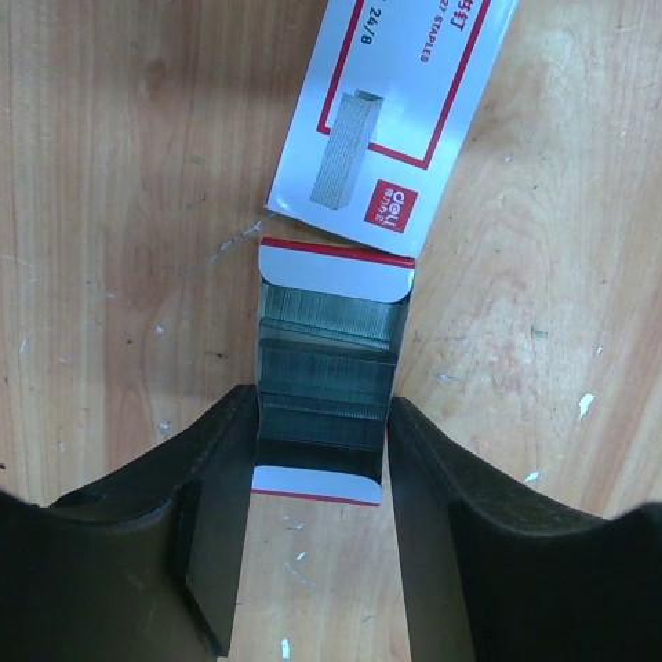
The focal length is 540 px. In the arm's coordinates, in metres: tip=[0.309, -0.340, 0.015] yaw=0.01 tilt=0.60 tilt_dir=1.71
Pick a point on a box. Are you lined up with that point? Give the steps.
Box: pixel (400, 69)
Where the gripper would land if lowered straight down: (321, 402)
Gap right in the picture: about 0.016 m
Gap up in the picture: about 0.083 m
Picture right, in the arm's axes = (cos(yaw), sin(yaw)) = (cos(0.01), sin(0.01)) = (1.000, 0.010)
Picture up, in the arm's axes = (-sin(yaw), cos(yaw)) = (-0.010, 1.000)
Move = gap right * picture right + gap up * picture up = 0.016 * (1.000, 0.010) + 0.083 * (-0.010, 1.000) = (0.015, 0.083) m
Goal = tip + move = (0.309, -0.340) + (0.015, 0.083) = (0.324, -0.257) m
Distance to move = sqrt(0.015^2 + 0.083^2) = 0.084 m
Lined up (within 0.02 m)? 0.084 >= 0.02, so no
